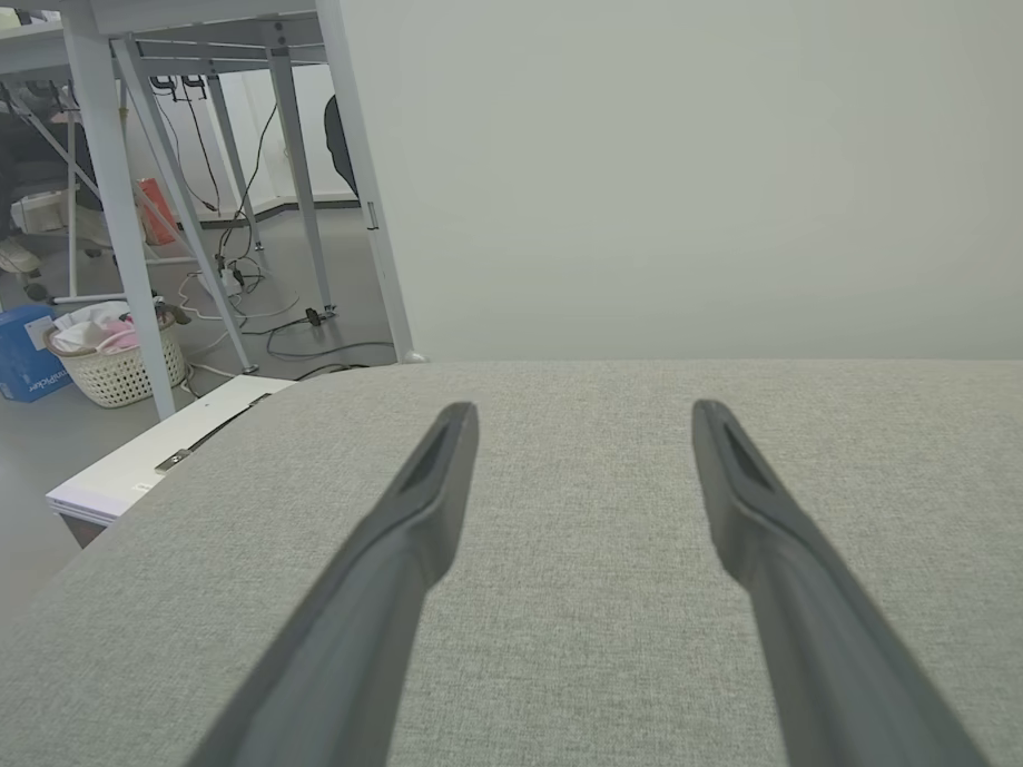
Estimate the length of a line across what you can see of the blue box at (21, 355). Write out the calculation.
Actual size ≈ 22.7 cm
Edges: (5, 312), (38, 397)
Apparent size = √((38 - 5)² + (397 - 312)²) = 91 px
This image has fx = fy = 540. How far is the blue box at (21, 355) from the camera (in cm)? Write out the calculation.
Depth = focal length × actual size / apparent size = 540 × 22.7 / 91 = 134.7 cm
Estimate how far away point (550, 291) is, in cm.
71.0
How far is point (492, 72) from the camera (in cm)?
58.7
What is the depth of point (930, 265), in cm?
61.2
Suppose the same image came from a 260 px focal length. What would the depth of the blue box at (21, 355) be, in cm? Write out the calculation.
Depth = focal length × actual size / apparent size = 260 × 22.7 / 91 = 64.9 cm
